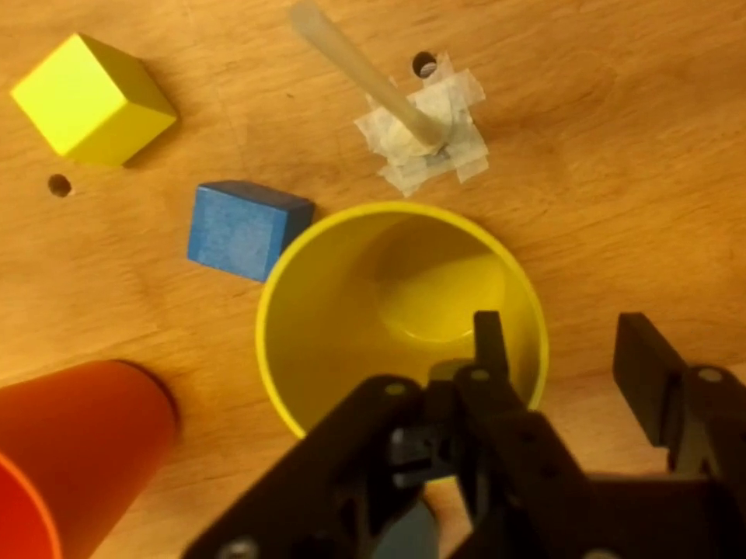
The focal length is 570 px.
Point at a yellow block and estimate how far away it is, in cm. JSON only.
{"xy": [92, 101], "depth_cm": 19.8}
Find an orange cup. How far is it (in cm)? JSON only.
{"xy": [80, 442], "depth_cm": 19.5}
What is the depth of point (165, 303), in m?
0.245
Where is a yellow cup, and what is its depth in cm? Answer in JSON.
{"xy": [324, 317], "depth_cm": 18.8}
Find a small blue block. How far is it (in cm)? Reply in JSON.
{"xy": [242, 228], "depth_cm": 20.3}
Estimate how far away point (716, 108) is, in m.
0.206
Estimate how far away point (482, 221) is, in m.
0.224
